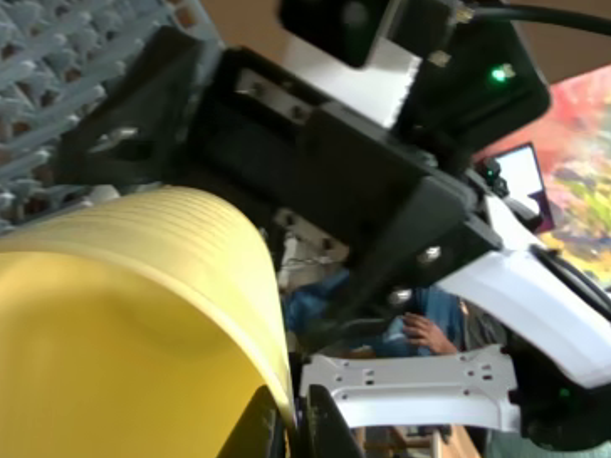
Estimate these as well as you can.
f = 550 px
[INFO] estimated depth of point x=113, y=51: 24.3 inches
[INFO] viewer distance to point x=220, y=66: 8.6 inches
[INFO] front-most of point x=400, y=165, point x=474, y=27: Point x=400, y=165
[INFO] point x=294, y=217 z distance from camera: 8.9 inches
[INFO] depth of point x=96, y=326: 4.9 inches
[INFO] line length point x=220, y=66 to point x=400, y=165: 3.3 inches
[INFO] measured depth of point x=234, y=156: 8.8 inches
